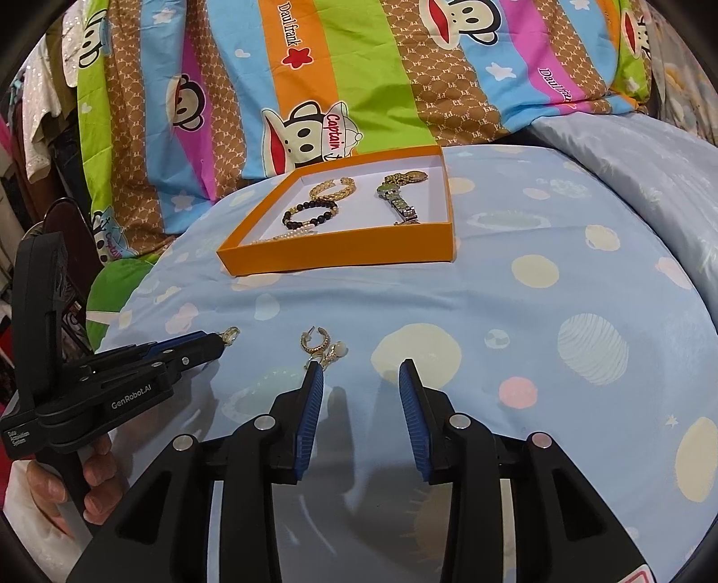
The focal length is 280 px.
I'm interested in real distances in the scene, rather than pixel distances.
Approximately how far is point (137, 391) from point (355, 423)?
119 mm

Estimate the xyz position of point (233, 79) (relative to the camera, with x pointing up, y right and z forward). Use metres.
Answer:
(0.515, -0.295, 0.436)

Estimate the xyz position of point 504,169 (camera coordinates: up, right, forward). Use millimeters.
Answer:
(163, 177, 281)

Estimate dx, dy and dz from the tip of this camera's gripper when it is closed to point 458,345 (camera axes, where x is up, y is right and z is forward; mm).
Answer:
(13, 51, 12)

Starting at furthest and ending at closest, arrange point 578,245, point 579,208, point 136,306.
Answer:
point 136,306 → point 579,208 → point 578,245

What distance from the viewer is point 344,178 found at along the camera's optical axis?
1.115ft

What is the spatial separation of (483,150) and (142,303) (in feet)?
1.74

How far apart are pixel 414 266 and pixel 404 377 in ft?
0.34

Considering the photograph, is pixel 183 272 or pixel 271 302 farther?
pixel 183 272

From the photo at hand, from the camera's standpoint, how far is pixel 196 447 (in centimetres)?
6.2

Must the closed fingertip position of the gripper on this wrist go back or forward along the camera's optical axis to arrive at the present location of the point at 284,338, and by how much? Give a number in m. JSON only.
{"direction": "forward", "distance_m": 0.051}

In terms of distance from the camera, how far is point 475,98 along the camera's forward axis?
1.276 feet

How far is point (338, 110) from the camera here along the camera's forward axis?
1.514 feet

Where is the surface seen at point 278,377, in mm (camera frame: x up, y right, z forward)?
(-45, -49, 158)

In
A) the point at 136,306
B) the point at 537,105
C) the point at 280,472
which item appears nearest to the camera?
the point at 280,472

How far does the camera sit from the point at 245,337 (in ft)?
0.62

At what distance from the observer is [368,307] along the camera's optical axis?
0.18 metres

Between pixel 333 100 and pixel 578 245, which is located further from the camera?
pixel 333 100

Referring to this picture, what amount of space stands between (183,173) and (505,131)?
723mm

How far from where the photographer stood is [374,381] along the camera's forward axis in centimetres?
14.1

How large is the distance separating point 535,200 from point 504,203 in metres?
0.04

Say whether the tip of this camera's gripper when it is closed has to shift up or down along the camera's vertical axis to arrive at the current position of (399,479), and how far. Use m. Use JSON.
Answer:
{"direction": "down", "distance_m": 0.041}

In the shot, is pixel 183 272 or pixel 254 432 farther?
pixel 183 272

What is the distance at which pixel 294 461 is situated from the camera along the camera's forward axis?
0.07 meters

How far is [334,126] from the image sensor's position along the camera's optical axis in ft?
1.60

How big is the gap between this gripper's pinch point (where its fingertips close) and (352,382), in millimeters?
17

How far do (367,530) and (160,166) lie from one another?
0.75 metres
